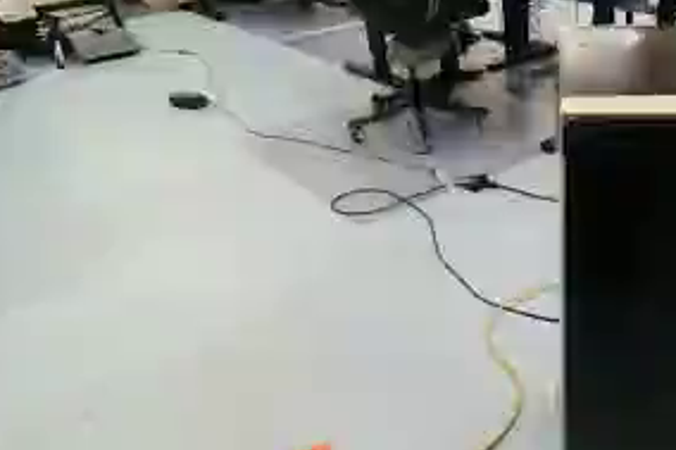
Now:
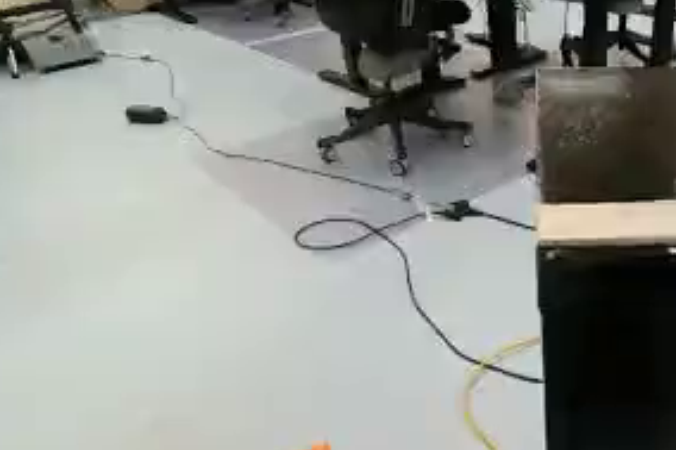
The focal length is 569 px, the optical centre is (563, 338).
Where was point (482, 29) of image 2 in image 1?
[497, 26]
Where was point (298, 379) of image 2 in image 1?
[341, 318]
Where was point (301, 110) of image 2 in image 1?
[329, 98]
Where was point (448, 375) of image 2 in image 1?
[472, 317]
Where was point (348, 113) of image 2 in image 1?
[375, 99]
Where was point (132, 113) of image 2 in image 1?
[174, 98]
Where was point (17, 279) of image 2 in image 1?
[84, 238]
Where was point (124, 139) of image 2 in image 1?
[168, 121]
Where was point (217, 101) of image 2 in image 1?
[251, 90]
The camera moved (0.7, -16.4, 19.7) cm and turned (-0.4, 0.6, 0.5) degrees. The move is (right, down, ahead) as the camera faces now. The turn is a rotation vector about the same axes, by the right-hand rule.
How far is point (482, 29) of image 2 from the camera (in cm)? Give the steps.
Same point in image 1: (497, 26)
Lens distortion: small
With the camera's turn undone = (497, 26) rotated by (0.4, -0.6, -0.5) degrees = (488, 21)
Parallax in y = 21 - 29 = -8 px, too small to triangulate
Depth by eye ≈ 412.2 cm
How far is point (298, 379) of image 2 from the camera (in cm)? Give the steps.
Same point in image 1: (341, 318)
Lens distortion: small
With the camera's turn undone = (341, 318) rotated by (0.4, -0.6, -0.5) degrees = (334, 316)
Parallax in y = 316 - 379 = -63 px
Pixels from centre = 316 - 338 = -22 px
Depth = (focal length * move down - pixels from centre * move ahead) / parallax = (569 * (-16.4) - (-22) * 19.7) / (-63) = (-9331.6 - (-433.4)) / (-63) = -8898.2 / (-63) = 141.2 cm
